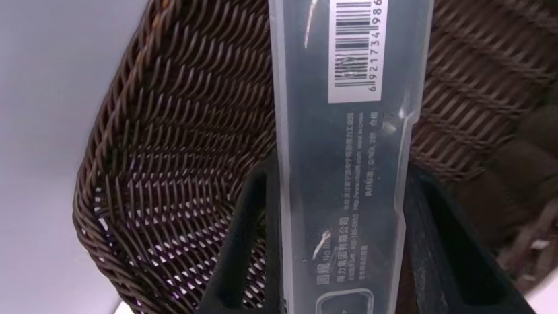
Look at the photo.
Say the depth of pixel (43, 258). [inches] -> 11.5 in
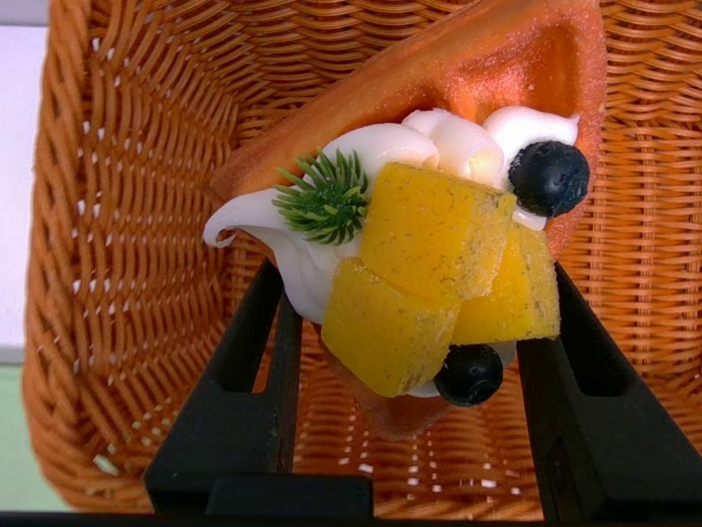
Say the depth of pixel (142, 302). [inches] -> 6.9 in
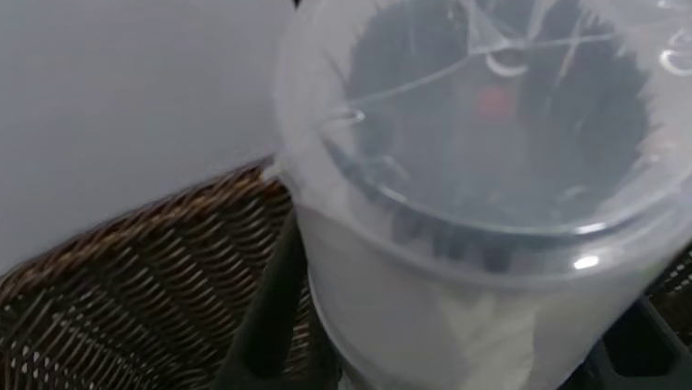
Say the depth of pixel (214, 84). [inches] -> 9.0 in
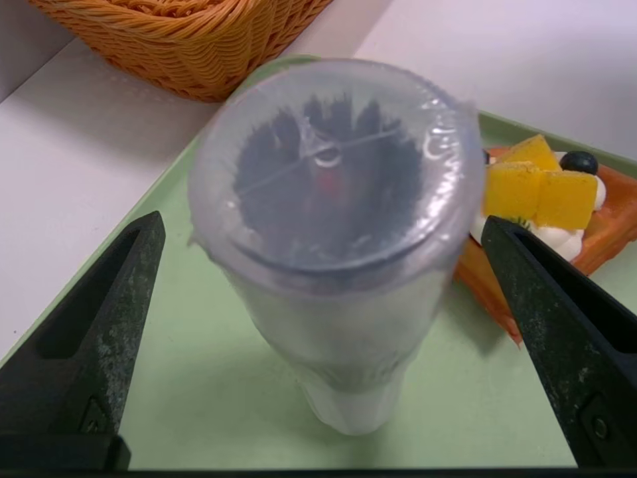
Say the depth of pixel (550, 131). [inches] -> 9.6 in
